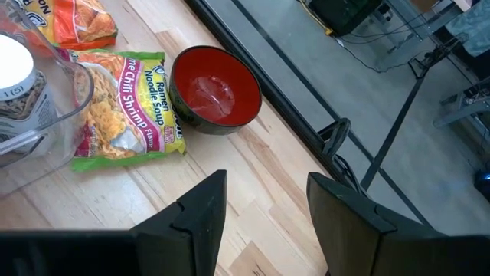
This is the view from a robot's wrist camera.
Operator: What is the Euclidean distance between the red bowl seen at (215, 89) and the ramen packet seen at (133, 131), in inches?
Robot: 4.7
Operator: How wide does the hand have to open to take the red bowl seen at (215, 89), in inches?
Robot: 4.4
